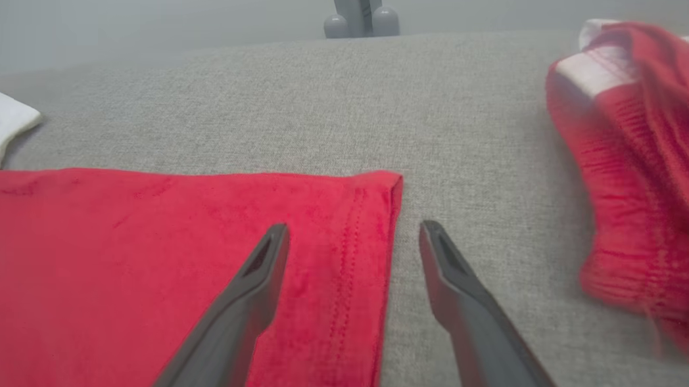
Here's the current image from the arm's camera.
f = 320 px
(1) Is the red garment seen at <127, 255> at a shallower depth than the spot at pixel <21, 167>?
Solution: Yes.
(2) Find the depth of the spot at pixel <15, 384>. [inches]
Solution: 4.4 inches.
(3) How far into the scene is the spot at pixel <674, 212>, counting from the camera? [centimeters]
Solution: 7.8 centimeters.
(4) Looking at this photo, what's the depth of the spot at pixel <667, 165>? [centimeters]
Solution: 7.6 centimeters.
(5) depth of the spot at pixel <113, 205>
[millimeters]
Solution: 167 millimeters.
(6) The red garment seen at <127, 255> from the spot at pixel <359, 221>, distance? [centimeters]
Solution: 10.6 centimeters.
